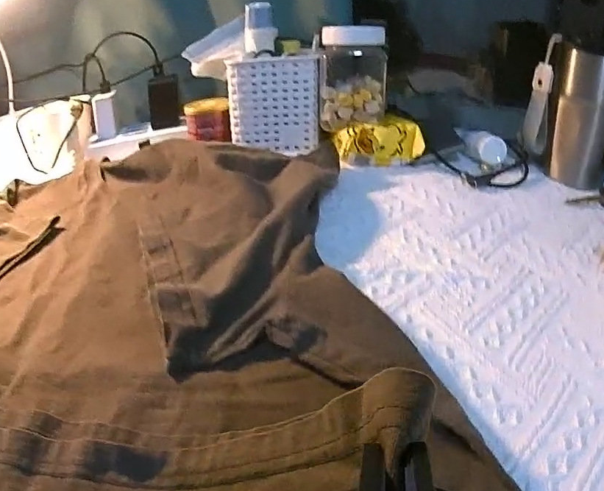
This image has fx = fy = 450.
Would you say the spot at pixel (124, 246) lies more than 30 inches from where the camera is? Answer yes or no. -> No
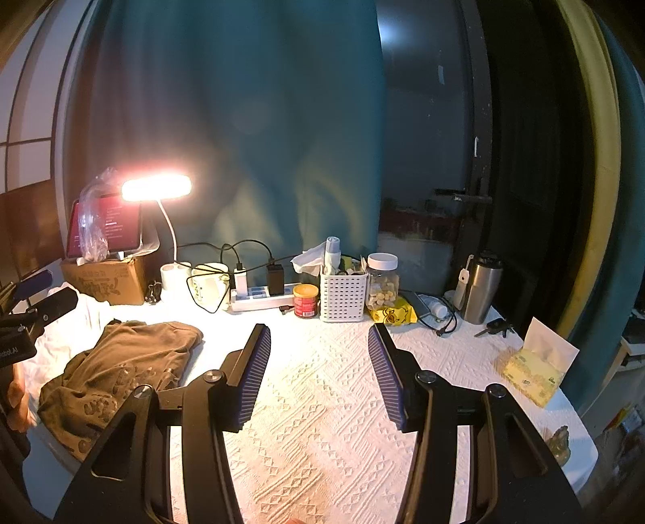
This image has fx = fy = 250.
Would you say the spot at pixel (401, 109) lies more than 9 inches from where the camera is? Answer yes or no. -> Yes
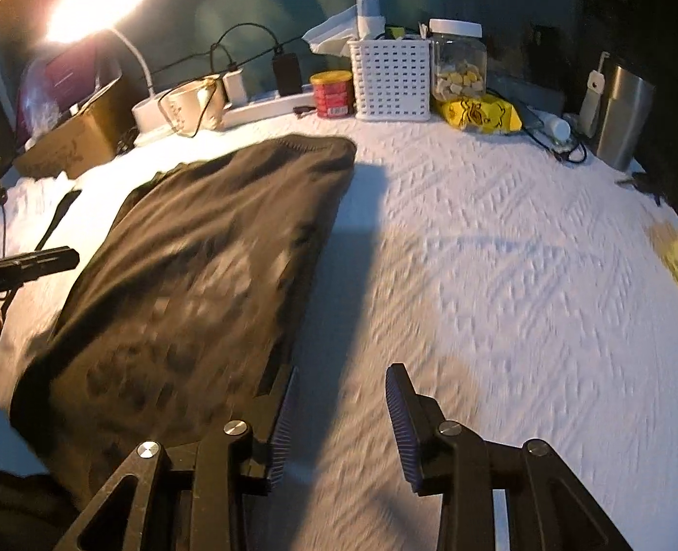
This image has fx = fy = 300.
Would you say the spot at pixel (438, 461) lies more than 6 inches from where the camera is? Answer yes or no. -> No
